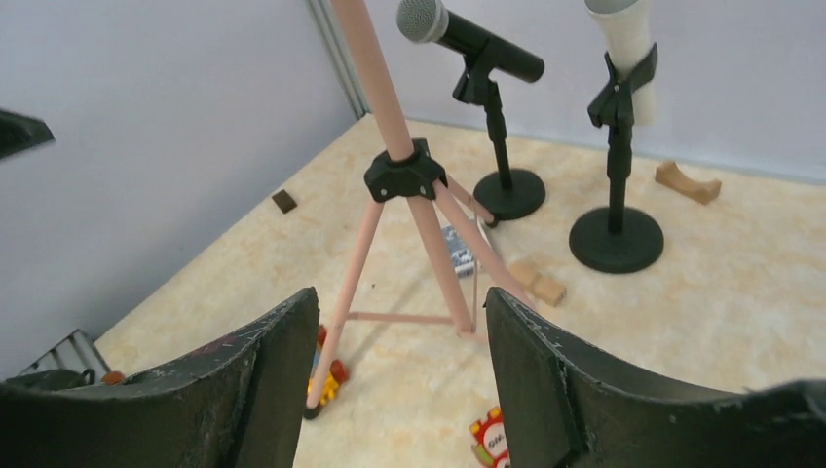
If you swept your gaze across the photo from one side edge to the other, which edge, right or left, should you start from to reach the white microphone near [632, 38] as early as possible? Right.
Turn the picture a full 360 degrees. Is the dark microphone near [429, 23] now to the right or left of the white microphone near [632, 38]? Left.
